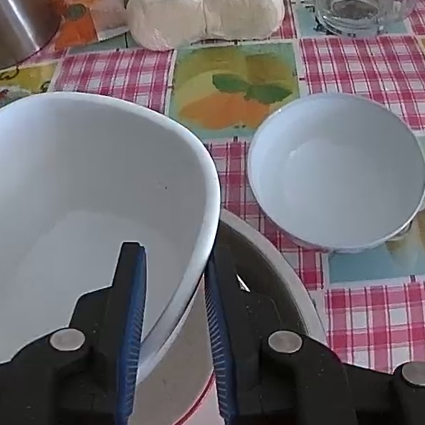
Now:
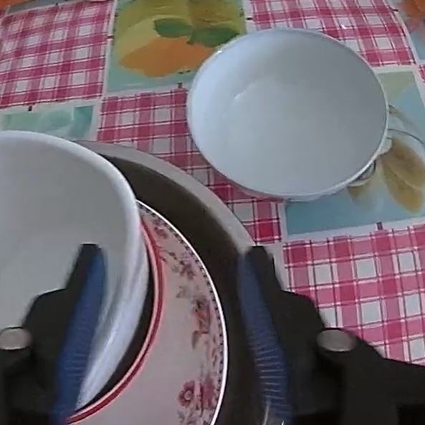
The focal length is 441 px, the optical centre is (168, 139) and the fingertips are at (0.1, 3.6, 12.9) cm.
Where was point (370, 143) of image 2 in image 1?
[409, 202]
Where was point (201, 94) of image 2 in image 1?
[259, 151]
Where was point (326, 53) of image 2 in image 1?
[372, 117]
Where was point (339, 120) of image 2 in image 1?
[382, 179]
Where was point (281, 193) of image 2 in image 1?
[327, 245]
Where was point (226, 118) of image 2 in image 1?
[281, 173]
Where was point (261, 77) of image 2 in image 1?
[313, 137]
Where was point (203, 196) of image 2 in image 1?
[260, 243]
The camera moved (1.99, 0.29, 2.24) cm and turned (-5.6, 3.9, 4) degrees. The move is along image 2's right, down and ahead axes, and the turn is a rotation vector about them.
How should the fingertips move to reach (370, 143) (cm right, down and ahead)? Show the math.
Same point in image 1: (409, 202)
Lens distortion: too large to triangulate
Estimated depth: about 22.2 cm
Right of the camera: about 11.0 cm
Down from the camera: about 0.2 cm
Offset = (right, down, depth) - fingertips = (11.0, 0.2, 22.2) - (0.1, 3.6, 12.9) = (10.9, -3.4, 9.3) cm
Between the fingers? no
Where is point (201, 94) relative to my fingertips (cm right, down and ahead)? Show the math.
Same point in image 1: (259, 151)
Lens distortion: too large to triangulate
Estimated depth: about 26.0 cm
Right of the camera = (x - centre x) * depth / focal length = (201 - 168) * 26.0 / 441 = 1.9 cm
Down from the camera = (y - centre y) * depth / focal length = (94 - 139) * 26.0 / 441 = -2.7 cm
Offset = (right, down, depth) - fingertips = (1.9, -2.7, 26.0) - (0.1, 3.6, 12.9) = (1.8, -6.3, 13.1) cm
Between the fingers? no
